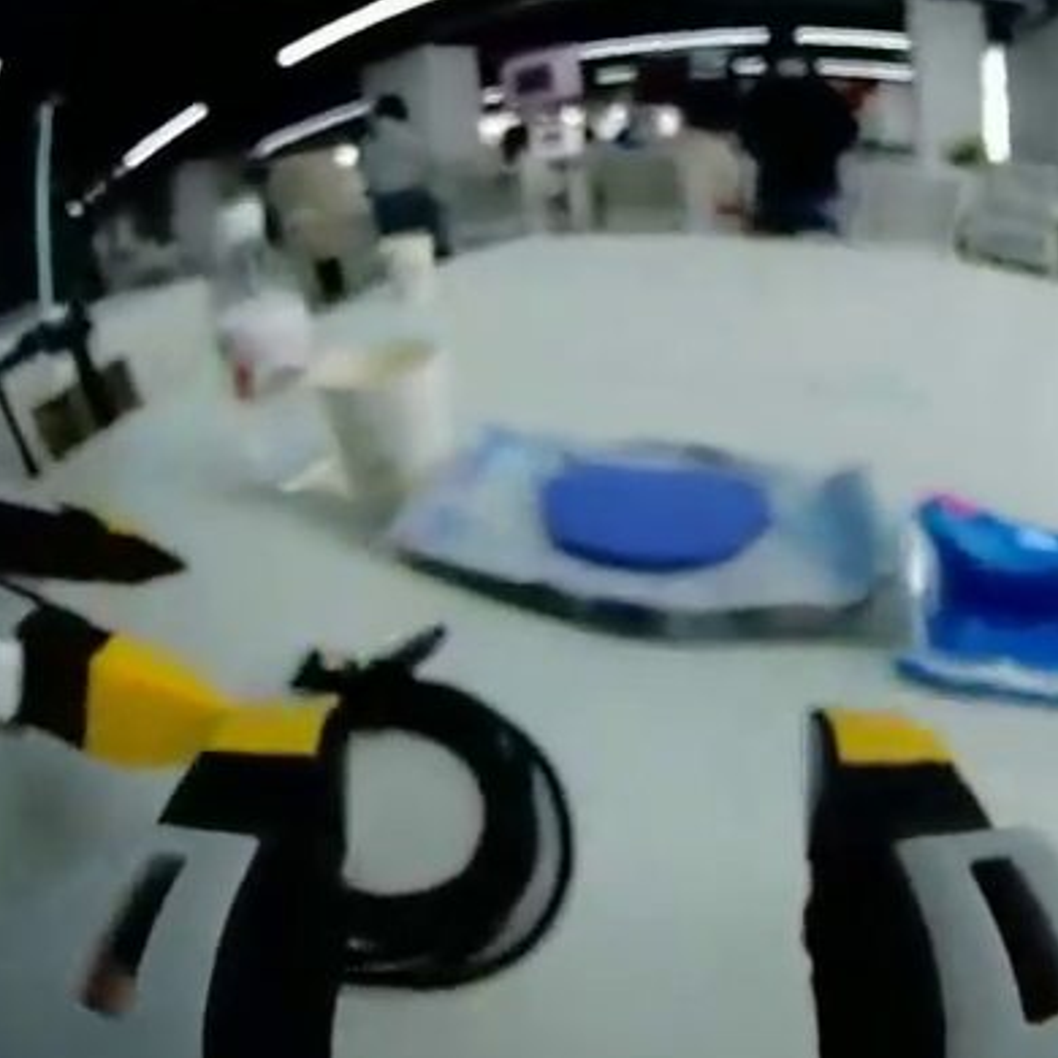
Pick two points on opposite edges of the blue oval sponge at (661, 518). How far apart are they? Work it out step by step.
Physical size ≈ 10.0 cm
Opposite edges: (543, 513), (768, 523)
Apparent size = sqrt((768 - 543)^2 + (523 - 513)^2) = 225 px
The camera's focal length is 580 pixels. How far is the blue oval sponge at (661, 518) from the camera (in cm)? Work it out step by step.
Distance from the camera = focal length * physical size / apparent size = 580 * 10.0 / 225 = 25.8 cm
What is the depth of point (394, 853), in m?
0.137
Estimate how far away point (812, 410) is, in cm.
34.9
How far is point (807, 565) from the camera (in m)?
0.213
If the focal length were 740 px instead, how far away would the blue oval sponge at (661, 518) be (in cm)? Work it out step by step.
Distance from the camera = focal length * physical size / apparent size = 740 * 10.0 / 225 = 32.9 cm
